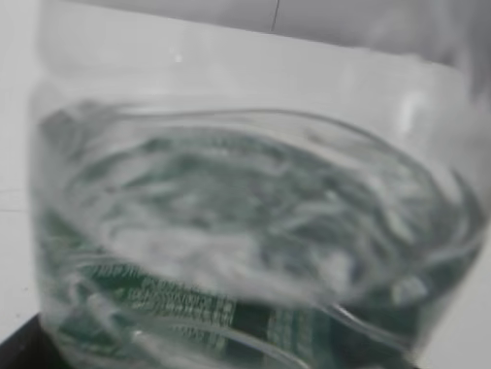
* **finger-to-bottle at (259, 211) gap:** 11.7 centimetres.
